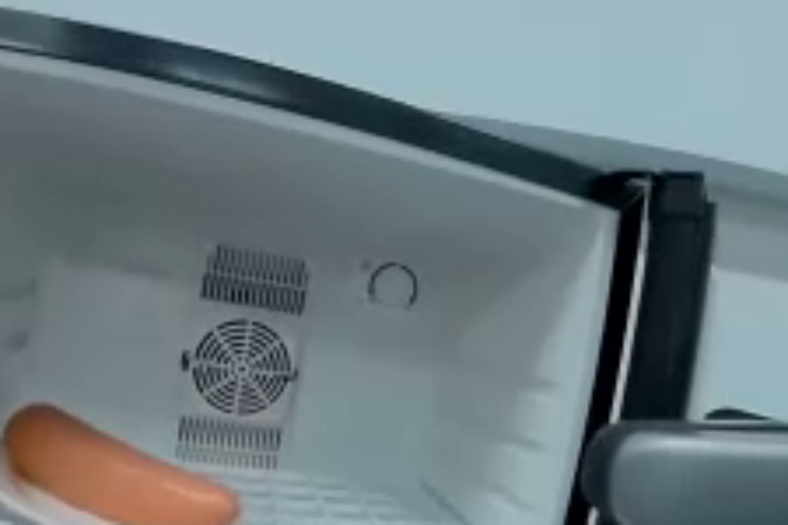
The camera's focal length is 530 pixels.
How far should the jaws open to grab the fan grille located at (x=239, y=365)?
[a] 5.6 cm
[b] 8.5 cm
b
Depth estimate for the sausage located at (x=50, y=446), please.
[a] 47.4 cm
[b] 27.8 cm
b
Tell me the distance between the camera and the fan grille located at (x=239, y=365).
[a] 43.9 cm
[b] 24.0 cm
[c] 146.7 cm
[d] 80.2 cm
a
